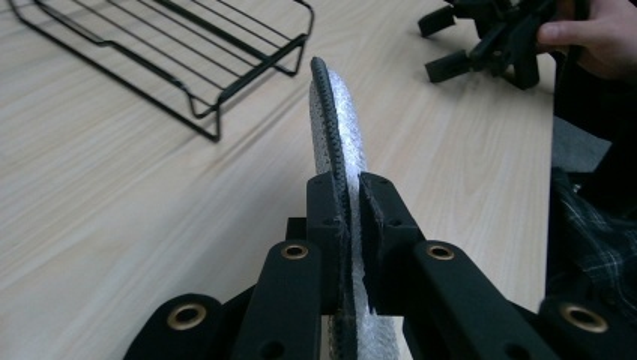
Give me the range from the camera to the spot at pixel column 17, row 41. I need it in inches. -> About 9.6 in.
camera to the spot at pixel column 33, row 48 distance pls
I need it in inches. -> I'd estimate 9.6 in.
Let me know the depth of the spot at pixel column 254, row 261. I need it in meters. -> 0.190 m, roughly.
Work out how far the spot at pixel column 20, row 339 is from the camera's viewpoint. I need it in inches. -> I'd estimate 5.7 in.
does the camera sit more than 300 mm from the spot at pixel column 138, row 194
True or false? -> False.
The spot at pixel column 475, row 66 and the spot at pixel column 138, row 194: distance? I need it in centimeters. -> ~31.2 cm
